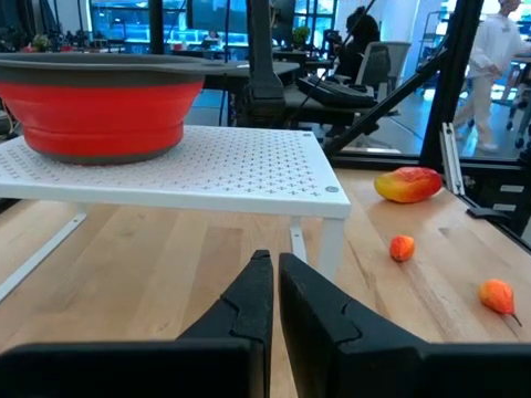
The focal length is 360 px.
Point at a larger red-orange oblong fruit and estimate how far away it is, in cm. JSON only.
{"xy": [407, 186], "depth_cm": 57.4}
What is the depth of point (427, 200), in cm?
60.1
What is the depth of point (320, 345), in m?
0.07
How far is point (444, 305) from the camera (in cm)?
35.7
